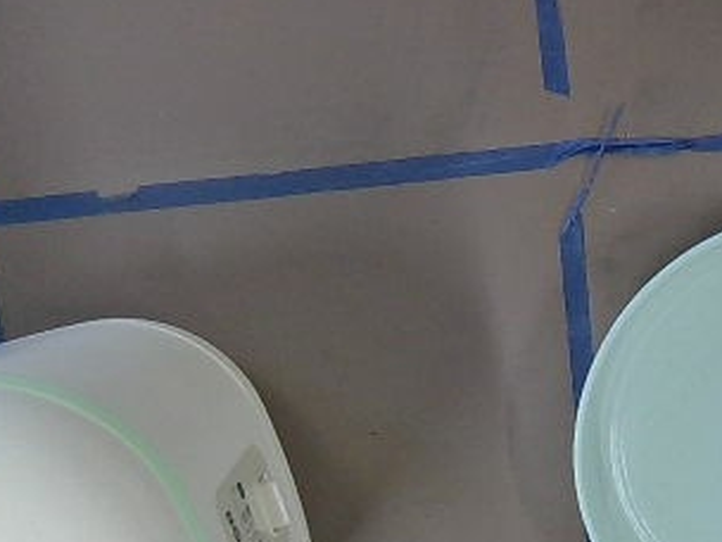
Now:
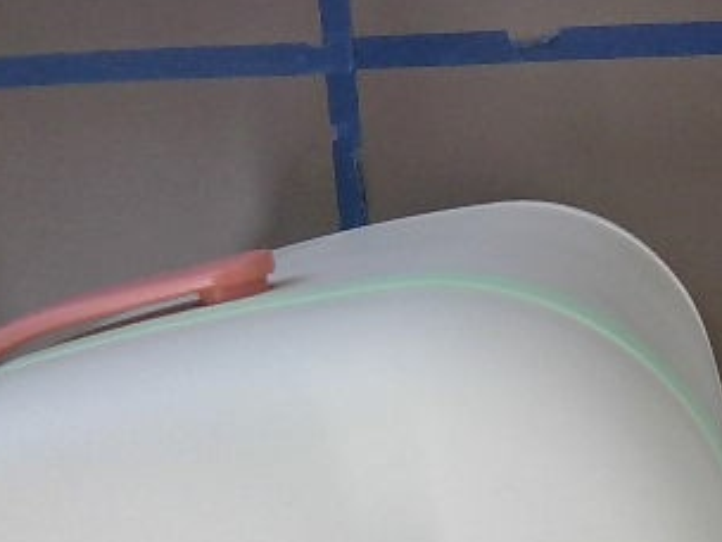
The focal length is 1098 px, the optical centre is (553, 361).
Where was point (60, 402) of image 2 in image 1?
out of view
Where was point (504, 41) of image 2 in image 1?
[96, 199]
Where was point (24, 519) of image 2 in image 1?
out of view
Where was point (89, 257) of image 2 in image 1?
out of view
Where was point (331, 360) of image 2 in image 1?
out of view
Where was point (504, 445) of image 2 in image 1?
out of view
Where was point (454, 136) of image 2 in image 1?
[66, 273]
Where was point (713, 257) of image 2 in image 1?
[279, 349]
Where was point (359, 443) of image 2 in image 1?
out of view
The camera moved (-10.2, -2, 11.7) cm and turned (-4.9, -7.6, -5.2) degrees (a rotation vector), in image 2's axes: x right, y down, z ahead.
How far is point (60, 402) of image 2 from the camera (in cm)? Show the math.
Same point in image 1: out of view, so can't triangulate
Depth by eye ≈ 20.1 cm
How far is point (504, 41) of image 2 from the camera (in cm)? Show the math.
Same point in image 1: (96, 199)
Lens distortion: small
Corrected for the turn = (96, 199) rotated by (4.9, 7.6, 5.2) degrees = (272, 77)
Disparity in x = 272 - 504 = -232 px
Pixels from centre = 272 - 553 = -281 px
Depth = (focal length × move right - pixels from centre × move ahead) / disparity = (1098 × (-10.2) - (-281) × 11.7) / (-232) = (-11199.6 - (-3287.7)) / (-232) = -7911.9 / (-232) = 34.1 cm
